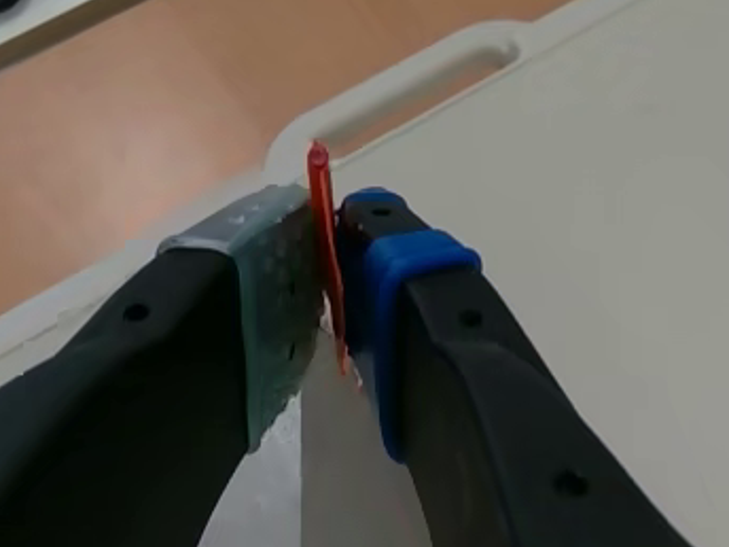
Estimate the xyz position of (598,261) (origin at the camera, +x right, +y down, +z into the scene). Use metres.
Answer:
(0.086, -0.004, 0.302)

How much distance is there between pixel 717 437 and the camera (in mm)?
263

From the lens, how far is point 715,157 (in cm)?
31.4

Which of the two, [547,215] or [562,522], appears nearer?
[562,522]

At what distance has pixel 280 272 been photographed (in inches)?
4.64

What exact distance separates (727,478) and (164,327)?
0.726 ft

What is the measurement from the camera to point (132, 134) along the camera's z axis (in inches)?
27.34

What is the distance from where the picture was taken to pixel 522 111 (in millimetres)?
342

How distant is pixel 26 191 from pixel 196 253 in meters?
0.64

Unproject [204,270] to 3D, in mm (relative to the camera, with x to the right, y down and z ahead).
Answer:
(-19, -1, 101)

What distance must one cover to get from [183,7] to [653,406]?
24.93 inches

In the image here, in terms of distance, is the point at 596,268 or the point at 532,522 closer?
the point at 532,522

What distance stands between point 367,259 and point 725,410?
0.20 m

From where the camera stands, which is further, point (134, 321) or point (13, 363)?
point (13, 363)

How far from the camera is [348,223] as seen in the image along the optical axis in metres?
0.12

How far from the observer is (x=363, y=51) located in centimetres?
69.2

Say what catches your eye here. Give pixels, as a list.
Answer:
- orange handle (323, 196)

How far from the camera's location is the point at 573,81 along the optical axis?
0.34 m
